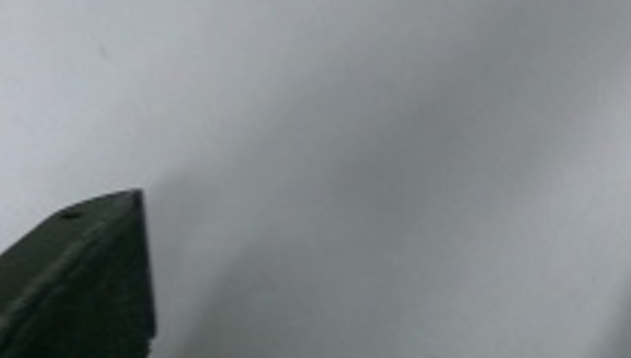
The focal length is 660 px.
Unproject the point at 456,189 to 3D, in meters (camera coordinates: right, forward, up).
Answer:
(0.025, 0.112, -0.002)

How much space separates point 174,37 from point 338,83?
0.110ft

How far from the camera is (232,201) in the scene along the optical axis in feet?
0.386

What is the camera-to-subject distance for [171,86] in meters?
0.126

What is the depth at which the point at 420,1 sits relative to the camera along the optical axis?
0.407 feet

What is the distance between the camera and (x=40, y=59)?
132mm

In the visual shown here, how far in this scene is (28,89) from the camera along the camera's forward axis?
131 millimetres

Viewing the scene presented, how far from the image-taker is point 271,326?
0.110m

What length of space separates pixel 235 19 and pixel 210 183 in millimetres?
33

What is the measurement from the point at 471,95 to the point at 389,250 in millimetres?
32

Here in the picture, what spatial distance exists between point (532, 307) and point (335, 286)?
0.107 feet

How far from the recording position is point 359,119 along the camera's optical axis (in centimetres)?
11.9

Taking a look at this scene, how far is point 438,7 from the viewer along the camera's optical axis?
12.3cm

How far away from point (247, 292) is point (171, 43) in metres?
0.050

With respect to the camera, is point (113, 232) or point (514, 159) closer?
point (113, 232)

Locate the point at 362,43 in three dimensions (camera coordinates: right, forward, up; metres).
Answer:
(0.009, 0.123, 0.025)

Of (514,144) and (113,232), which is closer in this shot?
(113,232)

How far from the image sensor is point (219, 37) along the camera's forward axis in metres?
0.128

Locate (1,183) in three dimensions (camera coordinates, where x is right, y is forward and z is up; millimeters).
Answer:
(-56, 125, -1)

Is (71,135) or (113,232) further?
(71,135)

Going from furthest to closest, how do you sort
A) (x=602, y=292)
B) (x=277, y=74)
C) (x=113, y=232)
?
(x=277, y=74) → (x=602, y=292) → (x=113, y=232)

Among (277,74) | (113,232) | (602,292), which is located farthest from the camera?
(277,74)
